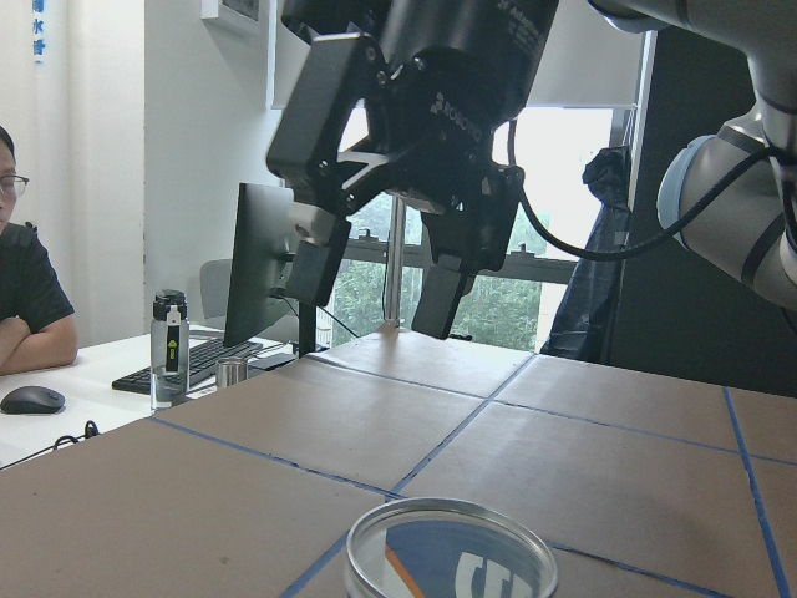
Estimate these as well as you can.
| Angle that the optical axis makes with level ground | 9 deg |
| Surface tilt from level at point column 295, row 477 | 0 deg |
